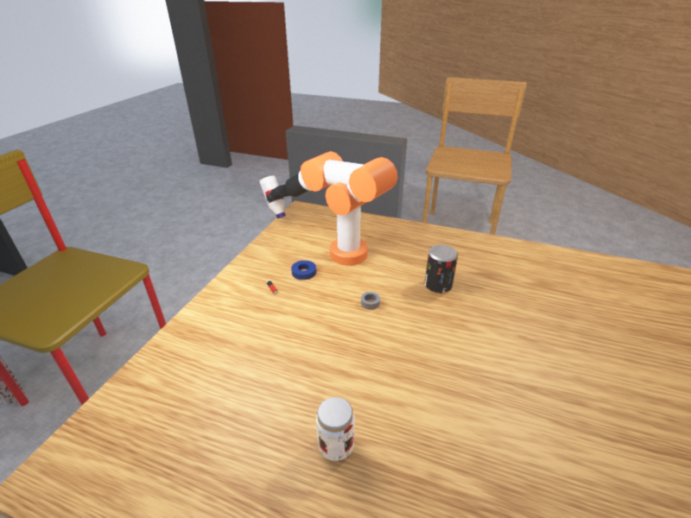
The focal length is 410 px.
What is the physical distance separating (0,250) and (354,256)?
2032 mm

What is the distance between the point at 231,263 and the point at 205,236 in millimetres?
1448

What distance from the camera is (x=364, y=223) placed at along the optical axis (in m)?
1.39

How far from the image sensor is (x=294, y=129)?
2366mm

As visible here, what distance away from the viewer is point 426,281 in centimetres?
108.9

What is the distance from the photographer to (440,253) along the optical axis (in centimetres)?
103.9

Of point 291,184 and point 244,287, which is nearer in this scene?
point 244,287

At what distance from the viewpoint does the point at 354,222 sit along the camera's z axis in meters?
1.13

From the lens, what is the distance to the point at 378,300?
1.03 metres

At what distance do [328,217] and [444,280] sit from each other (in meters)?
0.52

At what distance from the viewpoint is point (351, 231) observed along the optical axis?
1145mm

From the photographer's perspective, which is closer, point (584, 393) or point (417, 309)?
point (584, 393)

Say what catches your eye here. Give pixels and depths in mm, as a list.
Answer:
- bottle (273, 204): 1311 mm
- jar (335, 428): 657 mm

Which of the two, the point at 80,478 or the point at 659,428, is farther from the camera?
the point at 659,428

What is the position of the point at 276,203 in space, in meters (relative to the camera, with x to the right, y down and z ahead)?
(-0.219, -0.177, 1.310)

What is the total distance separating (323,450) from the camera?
2.302 ft

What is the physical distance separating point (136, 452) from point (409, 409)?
0.50 metres

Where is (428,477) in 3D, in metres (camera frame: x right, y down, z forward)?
(0.139, 0.366, 0.688)
